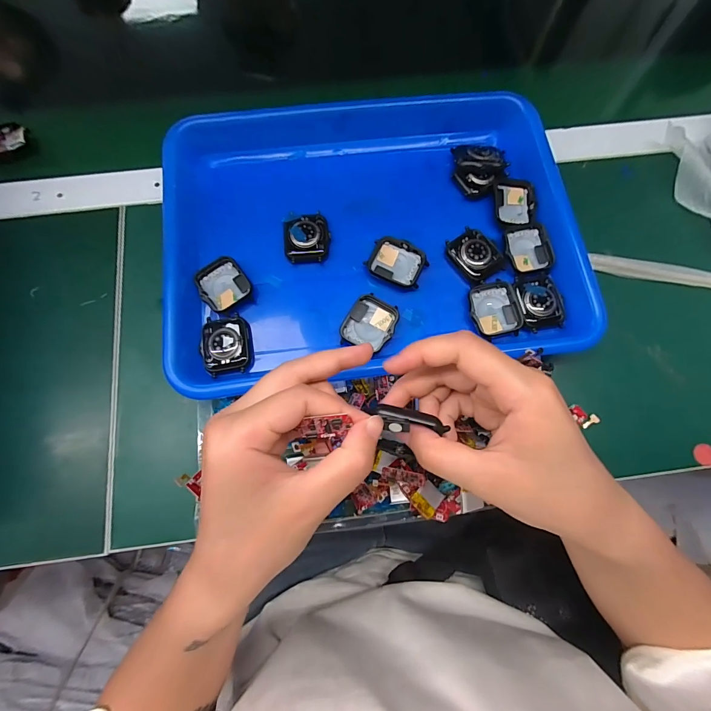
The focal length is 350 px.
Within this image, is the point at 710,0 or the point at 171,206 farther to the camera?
the point at 710,0

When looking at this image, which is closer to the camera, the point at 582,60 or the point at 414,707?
the point at 414,707

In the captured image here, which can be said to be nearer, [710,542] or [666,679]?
[666,679]

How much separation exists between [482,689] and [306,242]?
1.059 feet

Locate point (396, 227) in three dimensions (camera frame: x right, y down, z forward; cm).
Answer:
(3.6, -11.2, 30.9)

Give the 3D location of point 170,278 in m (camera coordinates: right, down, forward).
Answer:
(-0.138, -0.058, 0.265)

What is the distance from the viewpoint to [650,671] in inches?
8.74

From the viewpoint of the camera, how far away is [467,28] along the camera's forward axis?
1506mm

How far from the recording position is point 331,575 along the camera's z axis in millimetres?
389

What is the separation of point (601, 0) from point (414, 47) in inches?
27.10

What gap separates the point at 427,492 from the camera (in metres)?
0.249

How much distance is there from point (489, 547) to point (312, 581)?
18.9 cm

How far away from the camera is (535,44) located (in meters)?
1.430

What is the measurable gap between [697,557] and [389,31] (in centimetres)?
196.8

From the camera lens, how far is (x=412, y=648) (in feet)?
0.806

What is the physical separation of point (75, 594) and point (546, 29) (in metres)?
2.218

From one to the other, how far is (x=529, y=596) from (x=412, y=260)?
1.085 ft

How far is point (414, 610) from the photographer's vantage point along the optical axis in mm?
287

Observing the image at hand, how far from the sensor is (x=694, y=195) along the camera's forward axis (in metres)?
0.329

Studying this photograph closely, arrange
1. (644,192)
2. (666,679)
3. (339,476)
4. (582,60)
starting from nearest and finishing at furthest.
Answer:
(339,476) < (666,679) < (644,192) < (582,60)

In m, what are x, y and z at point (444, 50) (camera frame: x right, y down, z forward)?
(0.396, -1.350, 1.567)

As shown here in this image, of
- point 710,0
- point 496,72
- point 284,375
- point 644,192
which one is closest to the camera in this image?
point 284,375

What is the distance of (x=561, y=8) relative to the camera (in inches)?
51.01
